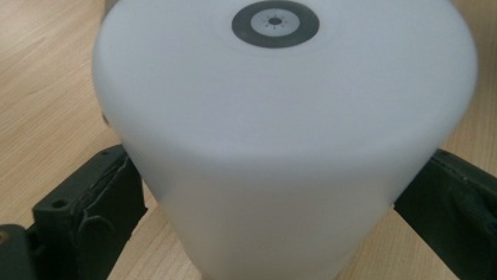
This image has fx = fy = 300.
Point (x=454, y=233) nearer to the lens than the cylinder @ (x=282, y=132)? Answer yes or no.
No
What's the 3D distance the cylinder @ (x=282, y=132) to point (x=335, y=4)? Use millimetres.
Around 35 mm.
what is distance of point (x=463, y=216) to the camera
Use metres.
Around 0.073 m.
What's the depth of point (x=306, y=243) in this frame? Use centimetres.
It's 6.8 cm away.
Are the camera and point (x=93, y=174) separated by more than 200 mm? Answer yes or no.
No
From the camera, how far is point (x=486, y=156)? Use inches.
7.5 in.
